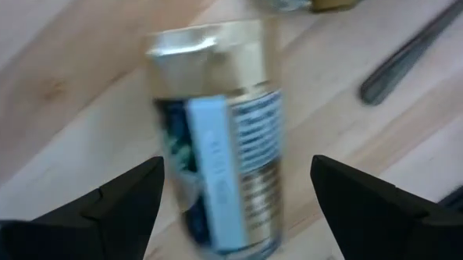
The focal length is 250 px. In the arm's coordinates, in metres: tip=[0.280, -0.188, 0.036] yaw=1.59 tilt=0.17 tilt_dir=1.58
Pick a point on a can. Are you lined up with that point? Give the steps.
Can: pixel (221, 127)
Spot straight below the gripper: (238, 165)
Error right in the picture ≈ -0.010 m
Error up in the picture ≈ 0.022 m
Picture right, in the arm's axes = (cos(yaw), sin(yaw)) = (cos(1.59), sin(1.59)) = (-0.019, 1.000)
Picture up, in the arm's axes = (-sin(yaw), cos(yaw)) = (-1.000, -0.019)
Move = error right · picture right + error up · picture up = -0.010 · (-0.019, 1.000) + 0.022 · (-1.000, -0.019) = (-0.022, -0.010) m
Goal = tip + move = (0.280, -0.188) + (-0.022, -0.010) = (0.258, -0.198) m
Length of the move = √((-0.022)² + (-0.010)²) = 0.024 m
Lined up (within 0.02 m)? 0.024 ≥ 0.02, so no
